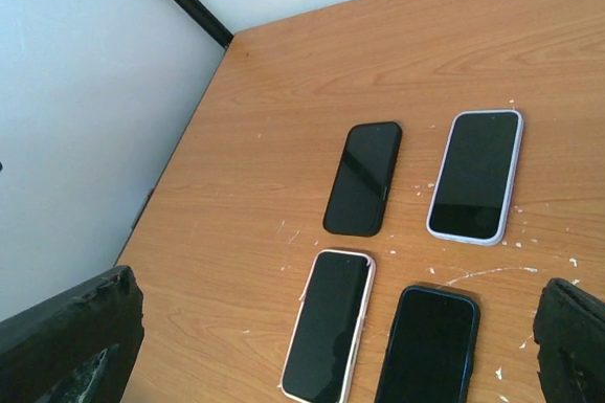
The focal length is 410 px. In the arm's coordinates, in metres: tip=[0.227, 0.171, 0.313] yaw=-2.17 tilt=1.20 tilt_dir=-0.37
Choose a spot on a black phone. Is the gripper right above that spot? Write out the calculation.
Black phone: pixel (359, 194)
Where the gripper would land: below the image
Gap right in the image ≈ -0.143 m
Gap up in the image ≈ 0.224 m
Image right, in the arm's axes = (cos(yaw), sin(yaw)) = (cos(-2.17), sin(-2.17)) = (-0.564, -0.826)
Image up, in the arm's axes = (-sin(yaw), cos(yaw)) = (0.826, -0.564)
Move = gap right · image right + gap up · image up = -0.143 · (-0.564, -0.826) + 0.224 · (0.826, -0.564) = (0.266, -0.008) m
Goal = tip + move = (0.227, 0.171) + (0.266, -0.008) = (0.493, 0.163) m
Distance to move = √(0.266² + (-0.008)²) = 0.266 m
Lined up (within 0.02 m)? 0.266 ≥ 0.02, so no
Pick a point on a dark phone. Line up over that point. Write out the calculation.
Dark phone: pixel (321, 351)
Where the gripper would land: below the image
Gap right in the image ≈ -0.194 m
Gap up in the image ≈ 0.057 m
Image right, in the arm's axes = (cos(yaw), sin(yaw)) = (cos(-2.17), sin(-2.17)) = (-0.564, -0.826)
Image up, in the arm's axes = (-sin(yaw), cos(yaw)) = (0.826, -0.564)
Move = gap right · image right + gap up · image up = -0.194 · (-0.564, -0.826) + 0.057 · (0.826, -0.564) = (0.156, 0.128) m
Goal = tip + move = (0.227, 0.171) + (0.156, 0.128) = (0.383, 0.299) m
Distance to move = √(0.156² + 0.128²) = 0.202 m
Lined up to begin with (within 0.02 m)? 0.202 ≥ 0.02, so no
